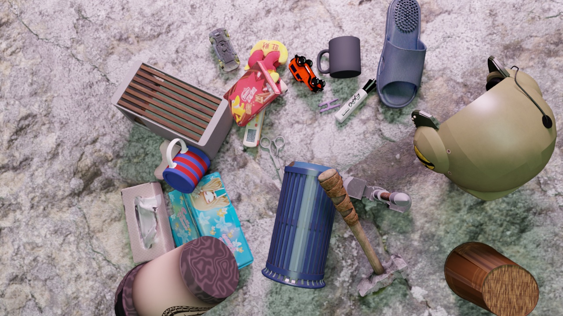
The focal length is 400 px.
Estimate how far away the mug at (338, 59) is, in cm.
92.5
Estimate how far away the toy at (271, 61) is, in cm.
93.9
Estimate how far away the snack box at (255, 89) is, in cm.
92.0
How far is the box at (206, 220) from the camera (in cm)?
92.6
